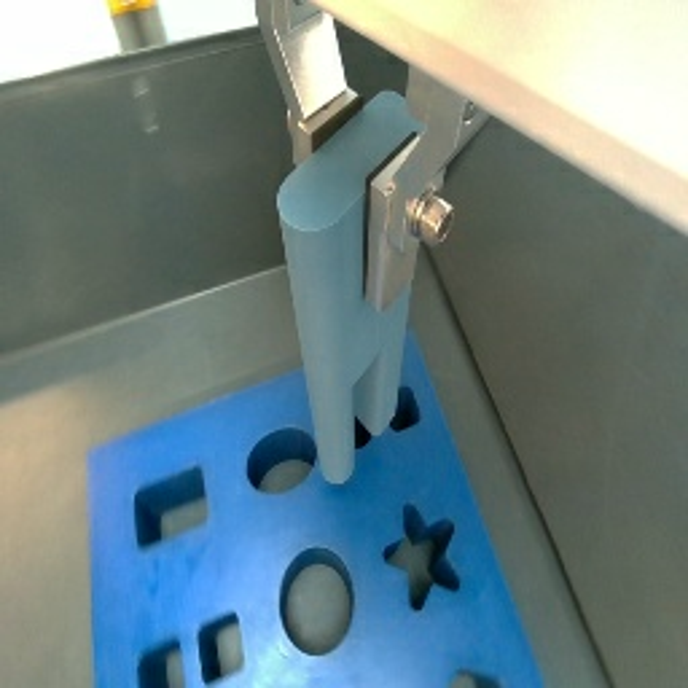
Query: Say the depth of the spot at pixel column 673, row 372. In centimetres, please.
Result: 25.8 cm
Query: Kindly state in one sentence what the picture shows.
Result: The picture shows a gripper holding a blue-grey two-pronged piece above a blue board with shaped cut-outs inside a grey bin.
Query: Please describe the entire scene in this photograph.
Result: A metal gripper holds a smooth blue-grey piece with two prongs pointing downward. Beneath it, a bright blue board with cut-out holes of various shapes, including a star and round openings, lies in a grey bin. A pale, blurred surface crosses the upper right corner, and a small yellow or orange item is partly visible at the top left.
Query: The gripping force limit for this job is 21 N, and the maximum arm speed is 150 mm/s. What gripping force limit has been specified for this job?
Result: The specified gripping force limit is 21 N.
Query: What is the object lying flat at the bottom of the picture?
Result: It is a blue board with holes of different shapes cut into it.
